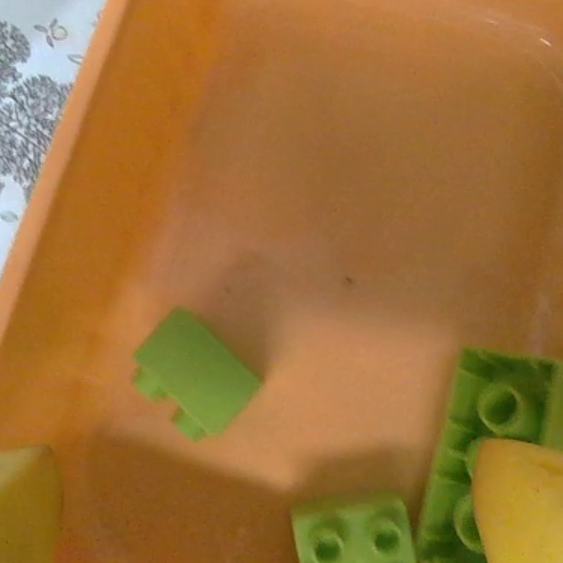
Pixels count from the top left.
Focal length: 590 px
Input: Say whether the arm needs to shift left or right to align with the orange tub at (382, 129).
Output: right
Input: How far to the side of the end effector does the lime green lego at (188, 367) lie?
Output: 0.020 m to the left
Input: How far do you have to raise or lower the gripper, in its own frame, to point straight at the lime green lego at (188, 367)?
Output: 0.023 m down
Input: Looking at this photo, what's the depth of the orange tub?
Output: about 0.206 m
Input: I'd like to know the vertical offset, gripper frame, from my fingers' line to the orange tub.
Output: 0.023 m up
